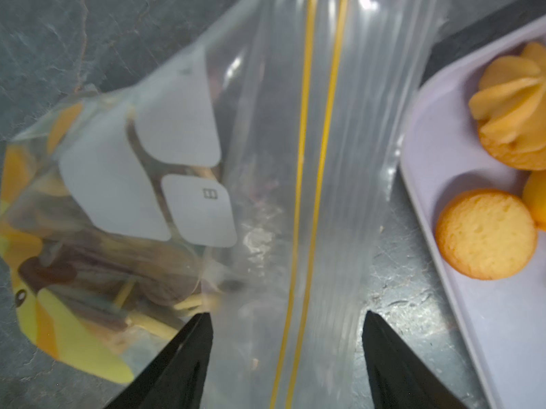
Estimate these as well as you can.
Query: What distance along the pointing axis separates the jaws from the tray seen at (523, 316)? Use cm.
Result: 2 cm
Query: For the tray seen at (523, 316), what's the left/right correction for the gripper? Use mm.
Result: 126 mm right
